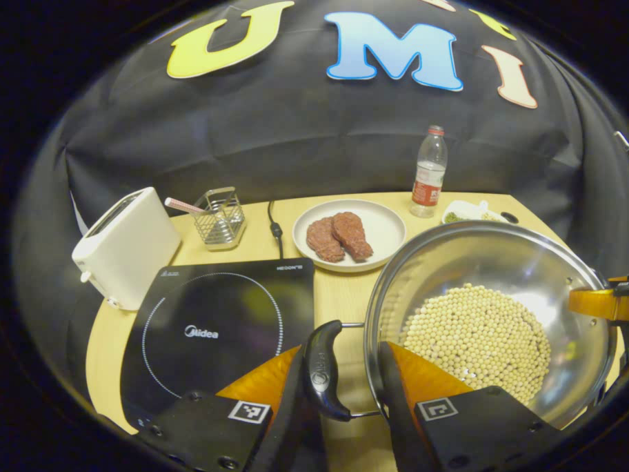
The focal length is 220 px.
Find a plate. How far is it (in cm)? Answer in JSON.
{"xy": [381, 221], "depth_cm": 46.6}
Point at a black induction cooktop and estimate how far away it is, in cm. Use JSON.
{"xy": [225, 315], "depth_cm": 24.1}
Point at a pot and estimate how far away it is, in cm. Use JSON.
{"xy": [492, 254], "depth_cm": 22.8}
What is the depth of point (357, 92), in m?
0.392
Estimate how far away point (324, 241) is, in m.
0.411
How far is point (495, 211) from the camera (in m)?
0.492
